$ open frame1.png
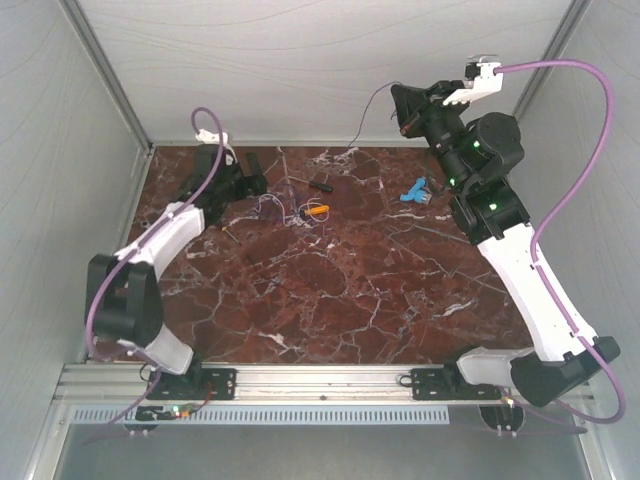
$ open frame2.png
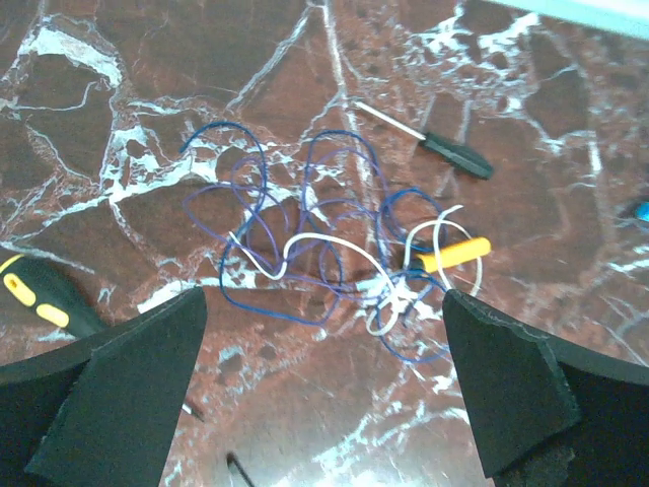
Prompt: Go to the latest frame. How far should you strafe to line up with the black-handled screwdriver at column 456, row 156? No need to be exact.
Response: 12 centimetres right

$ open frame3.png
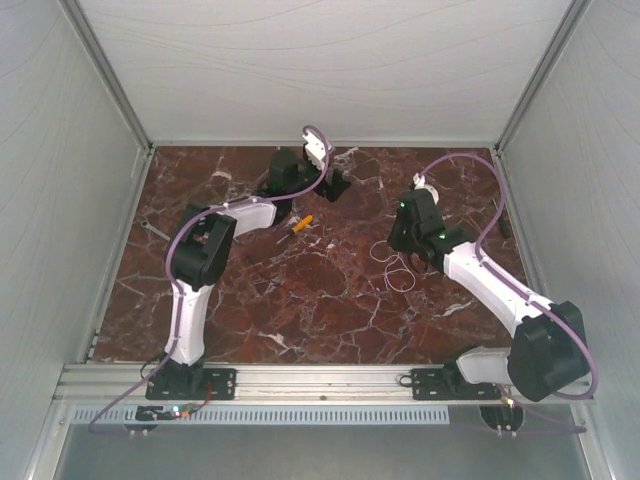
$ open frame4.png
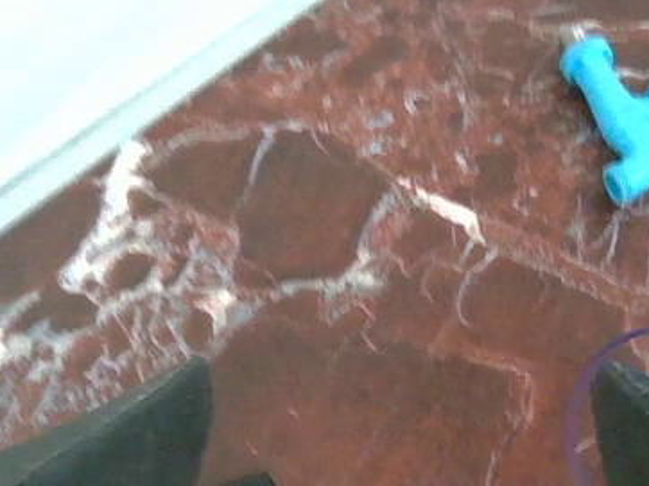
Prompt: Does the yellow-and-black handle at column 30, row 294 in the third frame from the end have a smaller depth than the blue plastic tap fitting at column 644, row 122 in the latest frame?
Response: yes

